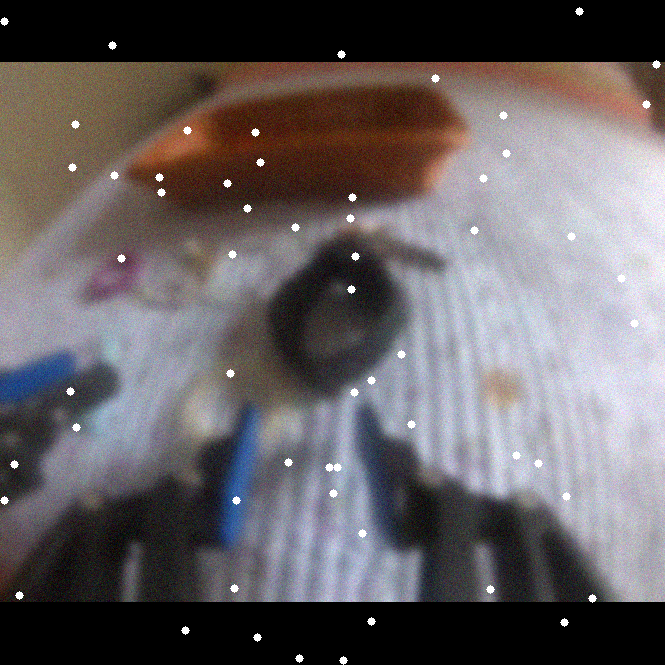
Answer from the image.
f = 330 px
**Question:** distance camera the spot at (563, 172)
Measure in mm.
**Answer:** 278 millimetres

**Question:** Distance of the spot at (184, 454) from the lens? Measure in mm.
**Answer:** 137 millimetres

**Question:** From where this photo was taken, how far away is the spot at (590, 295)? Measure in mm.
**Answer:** 167 millimetres

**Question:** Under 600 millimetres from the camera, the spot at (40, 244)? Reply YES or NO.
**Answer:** YES

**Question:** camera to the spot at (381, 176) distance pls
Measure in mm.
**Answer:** 223 millimetres

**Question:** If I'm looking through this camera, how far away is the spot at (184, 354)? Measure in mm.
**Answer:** 173 millimetres

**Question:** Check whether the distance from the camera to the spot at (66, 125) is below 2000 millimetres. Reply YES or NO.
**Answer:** YES

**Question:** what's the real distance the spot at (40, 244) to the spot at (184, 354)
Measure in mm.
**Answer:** 389 millimetres

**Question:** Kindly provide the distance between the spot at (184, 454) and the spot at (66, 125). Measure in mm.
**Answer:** 1475 millimetres

